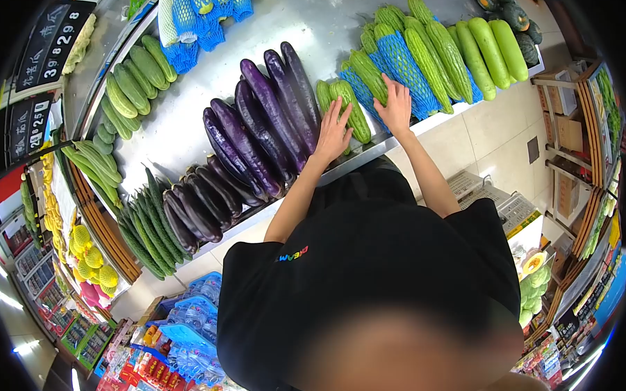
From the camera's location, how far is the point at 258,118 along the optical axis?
52.5 centimetres

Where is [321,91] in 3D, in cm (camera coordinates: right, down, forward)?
(2.5, -28.4, 53.8)

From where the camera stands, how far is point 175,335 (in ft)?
4.867

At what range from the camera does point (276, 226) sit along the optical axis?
0.438m

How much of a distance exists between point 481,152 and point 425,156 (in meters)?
1.407

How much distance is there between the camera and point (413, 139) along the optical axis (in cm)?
45.2

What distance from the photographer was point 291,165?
23.35 inches

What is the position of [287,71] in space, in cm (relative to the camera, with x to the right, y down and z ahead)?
(-6.5, -32.9, 49.4)

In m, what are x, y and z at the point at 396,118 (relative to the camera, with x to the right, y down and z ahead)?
(0.192, -0.177, 0.444)

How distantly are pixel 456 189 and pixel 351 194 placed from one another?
1.116 m

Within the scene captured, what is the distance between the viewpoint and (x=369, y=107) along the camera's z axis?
54.6 cm

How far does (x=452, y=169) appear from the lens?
132.9 cm

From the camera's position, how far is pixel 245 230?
28.72 inches

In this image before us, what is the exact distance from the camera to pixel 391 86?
42.4 cm

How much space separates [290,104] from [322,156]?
0.171 m
